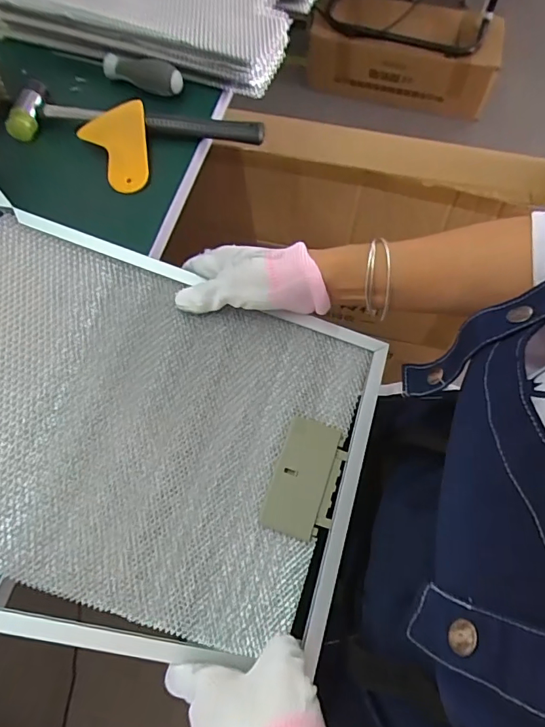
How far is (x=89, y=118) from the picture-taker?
1.491 feet

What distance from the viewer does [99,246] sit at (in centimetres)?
38.8

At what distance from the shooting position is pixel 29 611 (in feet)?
0.943

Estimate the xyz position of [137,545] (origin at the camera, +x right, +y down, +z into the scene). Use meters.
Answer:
(-0.093, 0.127, 0.321)

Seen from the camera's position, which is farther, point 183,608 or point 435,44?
point 435,44

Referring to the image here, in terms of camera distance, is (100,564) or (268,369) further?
(268,369)

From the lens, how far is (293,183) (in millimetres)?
565

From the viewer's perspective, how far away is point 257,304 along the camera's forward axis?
356 millimetres

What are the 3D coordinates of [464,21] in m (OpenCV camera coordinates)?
(0.599, -1.064, 1.438)

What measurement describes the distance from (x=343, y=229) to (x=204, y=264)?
1.000 ft

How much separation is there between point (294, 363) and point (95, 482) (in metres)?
0.175

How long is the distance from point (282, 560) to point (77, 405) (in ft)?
0.621

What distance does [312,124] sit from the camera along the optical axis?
722mm

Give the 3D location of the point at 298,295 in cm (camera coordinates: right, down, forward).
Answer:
(2.0, -5.2, 35.5)

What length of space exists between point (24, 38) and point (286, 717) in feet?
2.183

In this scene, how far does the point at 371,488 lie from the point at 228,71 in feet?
1.413

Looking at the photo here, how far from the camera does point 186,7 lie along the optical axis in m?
0.488

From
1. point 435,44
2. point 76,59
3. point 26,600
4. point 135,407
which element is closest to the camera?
point 26,600

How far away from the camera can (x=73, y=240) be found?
1.272 ft

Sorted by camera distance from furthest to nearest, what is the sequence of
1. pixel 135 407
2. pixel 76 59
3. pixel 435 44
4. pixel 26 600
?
pixel 435 44, pixel 76 59, pixel 135 407, pixel 26 600

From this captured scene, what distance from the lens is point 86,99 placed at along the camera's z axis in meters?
0.491

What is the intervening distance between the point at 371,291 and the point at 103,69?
378mm

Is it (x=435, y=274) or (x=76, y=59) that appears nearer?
(x=435, y=274)
